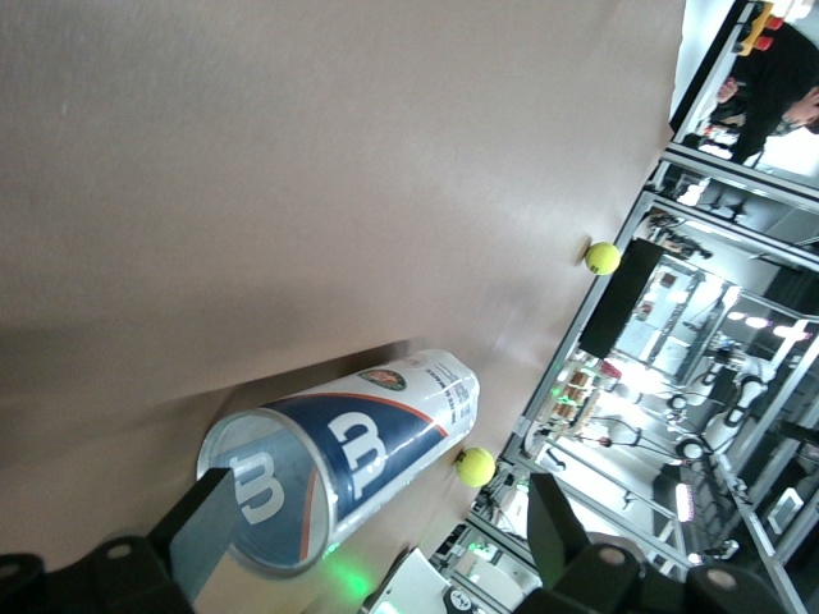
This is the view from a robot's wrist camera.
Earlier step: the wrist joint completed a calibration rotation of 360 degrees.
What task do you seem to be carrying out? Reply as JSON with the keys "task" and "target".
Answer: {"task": "apparently reaching to grasp an object on the table", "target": "blue and white can lying on its side"}
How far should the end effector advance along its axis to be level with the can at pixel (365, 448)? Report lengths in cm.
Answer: Looking down the gripper's axis, the fingertips are behind the can at pixel (365, 448) by 6.2 centimeters.
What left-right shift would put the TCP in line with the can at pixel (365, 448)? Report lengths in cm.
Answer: For the fingers to line up with the can at pixel (365, 448), the hand should shift 1.2 centimeters left.
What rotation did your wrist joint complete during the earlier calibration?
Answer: 360 degrees
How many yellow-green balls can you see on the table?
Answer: Two balls
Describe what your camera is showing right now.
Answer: A tilted view of a smooth brownish-grey tabletop with a blue and white can lying on its side near two dark gripper fingers, two small yellow-green balls, and a busy lab with metal frames and robot arms in the background.
